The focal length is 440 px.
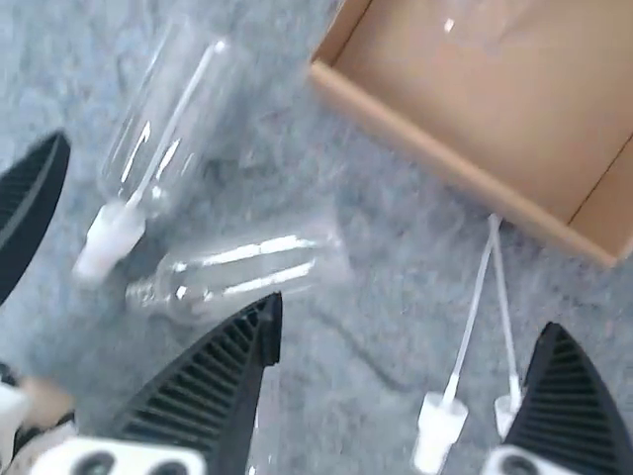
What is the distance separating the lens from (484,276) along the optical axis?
244mm

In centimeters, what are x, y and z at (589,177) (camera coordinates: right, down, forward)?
(13.8, -3.2, 23.5)

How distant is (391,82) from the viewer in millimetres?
234

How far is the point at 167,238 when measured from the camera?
0.25 m

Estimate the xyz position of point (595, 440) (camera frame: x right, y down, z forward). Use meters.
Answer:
(0.049, 0.037, 0.081)

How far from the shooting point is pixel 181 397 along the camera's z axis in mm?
92

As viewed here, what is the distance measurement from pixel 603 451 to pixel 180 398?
0.08m

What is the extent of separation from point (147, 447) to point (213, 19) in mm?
225

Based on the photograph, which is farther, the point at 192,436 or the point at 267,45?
the point at 267,45

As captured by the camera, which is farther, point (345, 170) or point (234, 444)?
point (345, 170)

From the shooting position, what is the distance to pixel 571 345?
10.7cm

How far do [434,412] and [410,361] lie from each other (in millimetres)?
29

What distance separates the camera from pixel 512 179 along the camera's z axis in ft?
0.78

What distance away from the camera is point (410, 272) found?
9.66 inches

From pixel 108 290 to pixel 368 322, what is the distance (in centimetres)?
14.6

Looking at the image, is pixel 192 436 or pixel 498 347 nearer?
pixel 192 436

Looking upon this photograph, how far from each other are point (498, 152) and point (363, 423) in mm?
167

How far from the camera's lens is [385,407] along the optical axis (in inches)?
9.96

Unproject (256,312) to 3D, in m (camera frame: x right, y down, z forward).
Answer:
(-0.019, 0.020, 0.119)

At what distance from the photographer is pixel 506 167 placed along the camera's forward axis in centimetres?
23.6

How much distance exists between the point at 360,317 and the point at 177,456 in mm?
177
